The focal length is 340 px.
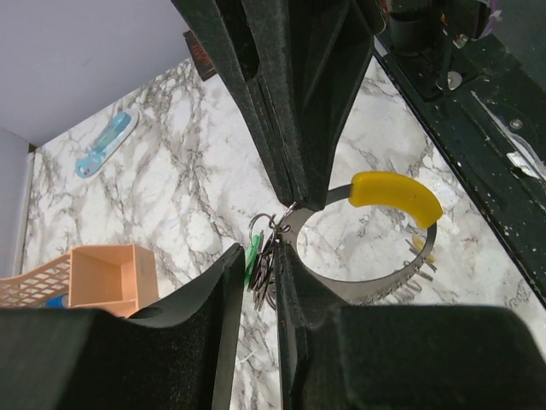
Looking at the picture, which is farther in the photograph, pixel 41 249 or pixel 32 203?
pixel 32 203

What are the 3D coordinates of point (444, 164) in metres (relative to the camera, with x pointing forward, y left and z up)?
(0.392, -0.198, 0.053)

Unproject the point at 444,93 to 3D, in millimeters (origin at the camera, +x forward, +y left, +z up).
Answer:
(423, -214, 148)

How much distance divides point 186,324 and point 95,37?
2.433ft

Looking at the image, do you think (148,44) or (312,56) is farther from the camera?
(148,44)

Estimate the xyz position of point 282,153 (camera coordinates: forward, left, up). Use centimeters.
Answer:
(12.2, -0.2, 2.0)

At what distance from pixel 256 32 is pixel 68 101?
78.1 centimetres

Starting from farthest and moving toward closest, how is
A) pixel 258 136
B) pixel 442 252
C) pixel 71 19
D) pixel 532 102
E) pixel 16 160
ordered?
pixel 16 160 → pixel 71 19 → pixel 532 102 → pixel 442 252 → pixel 258 136

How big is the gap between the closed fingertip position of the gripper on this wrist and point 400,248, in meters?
0.269

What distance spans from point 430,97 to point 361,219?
0.185 m

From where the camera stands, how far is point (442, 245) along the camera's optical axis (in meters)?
0.359

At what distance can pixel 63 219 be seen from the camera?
61.6cm

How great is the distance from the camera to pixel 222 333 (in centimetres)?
8.6

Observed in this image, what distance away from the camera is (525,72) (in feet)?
1.301

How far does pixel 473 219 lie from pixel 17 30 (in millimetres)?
780

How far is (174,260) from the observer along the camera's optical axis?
48.3cm

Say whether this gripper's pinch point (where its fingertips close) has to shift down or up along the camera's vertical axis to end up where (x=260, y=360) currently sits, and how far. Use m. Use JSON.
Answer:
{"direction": "down", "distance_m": 0.154}

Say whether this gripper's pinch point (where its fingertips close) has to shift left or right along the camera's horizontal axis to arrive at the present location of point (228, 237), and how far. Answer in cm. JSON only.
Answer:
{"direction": "left", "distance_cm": 5.9}

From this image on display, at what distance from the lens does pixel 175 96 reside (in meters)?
0.633

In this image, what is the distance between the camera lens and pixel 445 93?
42.2 centimetres

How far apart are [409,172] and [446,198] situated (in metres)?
0.053

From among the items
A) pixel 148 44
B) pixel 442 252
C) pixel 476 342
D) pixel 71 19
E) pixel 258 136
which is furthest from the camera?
pixel 148 44

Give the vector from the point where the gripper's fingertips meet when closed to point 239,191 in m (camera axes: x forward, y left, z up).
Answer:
(0.338, 0.046, 0.044)

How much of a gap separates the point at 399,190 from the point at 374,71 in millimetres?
379

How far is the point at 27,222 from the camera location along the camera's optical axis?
65.6 centimetres

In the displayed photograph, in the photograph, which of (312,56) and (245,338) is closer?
(312,56)

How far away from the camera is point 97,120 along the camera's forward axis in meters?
0.700
